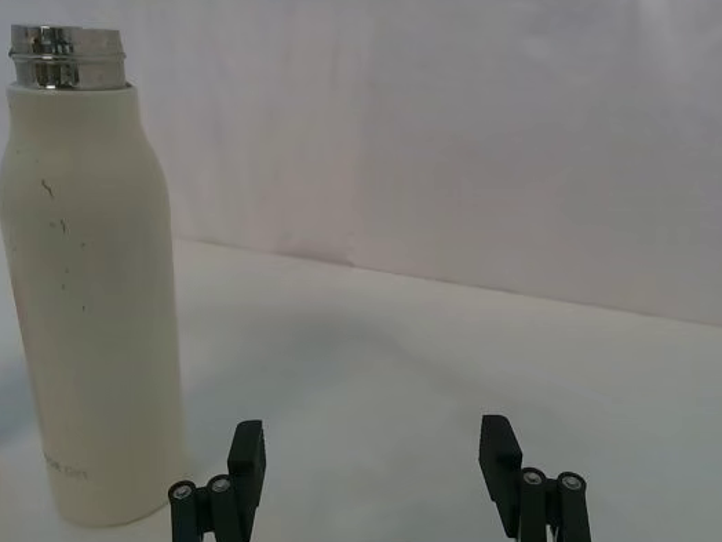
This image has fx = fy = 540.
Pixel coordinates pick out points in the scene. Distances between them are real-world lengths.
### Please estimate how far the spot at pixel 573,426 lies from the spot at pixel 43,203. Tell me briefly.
It comes to 0.328 m.

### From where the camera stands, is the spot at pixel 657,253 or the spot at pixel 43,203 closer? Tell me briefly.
Should be the spot at pixel 43,203.

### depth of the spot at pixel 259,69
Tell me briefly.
Roughly 0.524 m.

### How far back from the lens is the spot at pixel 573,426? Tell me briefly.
Approximately 0.358 m.

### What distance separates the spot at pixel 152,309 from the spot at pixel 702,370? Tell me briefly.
Close to 0.416 m.

